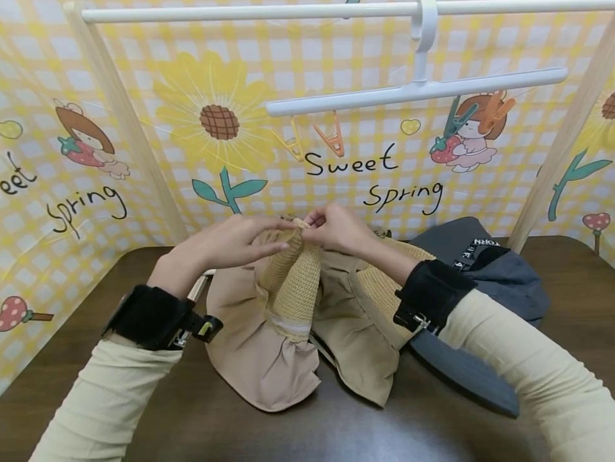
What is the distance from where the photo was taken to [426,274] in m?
0.297

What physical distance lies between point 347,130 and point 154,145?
30.6 centimetres

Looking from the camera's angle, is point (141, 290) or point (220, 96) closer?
point (141, 290)

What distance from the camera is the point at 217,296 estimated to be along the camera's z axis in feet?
1.788

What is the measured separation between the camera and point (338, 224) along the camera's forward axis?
36.7 centimetres

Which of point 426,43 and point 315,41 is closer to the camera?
point 426,43

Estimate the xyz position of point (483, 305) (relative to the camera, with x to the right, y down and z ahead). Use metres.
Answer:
(0.161, 0.075, 0.272)

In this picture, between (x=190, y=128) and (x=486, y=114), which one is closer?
(x=486, y=114)

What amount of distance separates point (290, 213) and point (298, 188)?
0.066 meters

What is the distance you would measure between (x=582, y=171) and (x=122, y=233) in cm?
92.7

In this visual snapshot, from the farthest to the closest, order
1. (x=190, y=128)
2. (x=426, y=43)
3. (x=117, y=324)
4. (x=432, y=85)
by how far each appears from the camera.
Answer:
(x=190, y=128) → (x=432, y=85) → (x=426, y=43) → (x=117, y=324)

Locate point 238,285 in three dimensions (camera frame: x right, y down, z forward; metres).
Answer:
(-0.115, 0.102, 0.541)

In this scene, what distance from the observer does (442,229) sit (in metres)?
0.650

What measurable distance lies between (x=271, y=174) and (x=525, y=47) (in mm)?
431

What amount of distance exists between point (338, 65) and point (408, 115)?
0.452 ft

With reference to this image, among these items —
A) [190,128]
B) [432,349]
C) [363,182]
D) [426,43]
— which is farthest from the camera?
[363,182]

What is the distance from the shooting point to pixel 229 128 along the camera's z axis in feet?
1.581

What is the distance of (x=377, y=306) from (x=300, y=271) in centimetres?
14.4

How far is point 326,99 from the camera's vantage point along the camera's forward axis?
0.374 m

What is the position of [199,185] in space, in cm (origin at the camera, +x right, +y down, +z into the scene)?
(-18.8, -8.9, 56.9)

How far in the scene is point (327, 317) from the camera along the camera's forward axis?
0.492 m

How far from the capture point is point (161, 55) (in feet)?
1.398

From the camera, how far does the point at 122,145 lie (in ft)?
1.665
